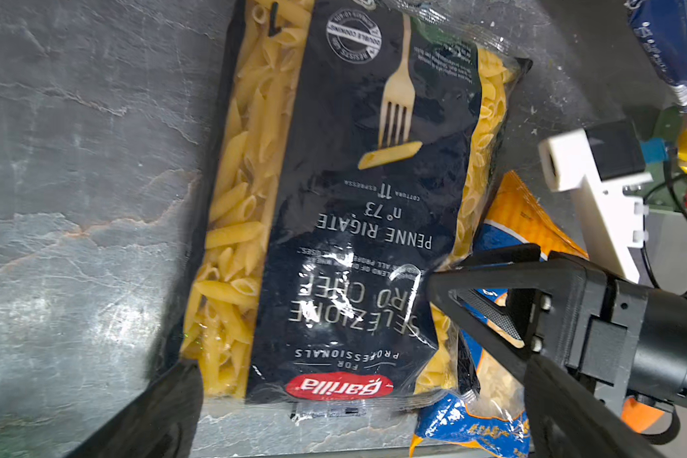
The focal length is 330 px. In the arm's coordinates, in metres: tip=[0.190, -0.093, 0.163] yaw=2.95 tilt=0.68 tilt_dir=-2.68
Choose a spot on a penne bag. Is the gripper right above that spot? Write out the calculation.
Penne bag: pixel (363, 100)
Where the gripper would land: (259, 278)
Error right in the picture ≈ 0.057 m
Error up in the picture ≈ 0.093 m
Picture right, in the arm's axes = (cos(yaw), sin(yaw)) = (cos(2.95), sin(2.95)) = (-0.982, 0.190)
Picture up, in the arm's axes = (-sin(yaw), cos(yaw)) = (-0.190, -0.982)
Move = error right * picture right + error up * picture up = 0.057 * (-0.982, 0.190) + 0.093 * (-0.190, -0.982) = (-0.074, -0.080) m
Target = tip + move = (0.190, -0.093) + (-0.074, -0.080) = (0.116, -0.173) m
Length of the move = sqrt((-0.074)^2 + (-0.080)^2) = 0.109 m
Lined up (within 0.02 m)? 0.109 >= 0.02, so no
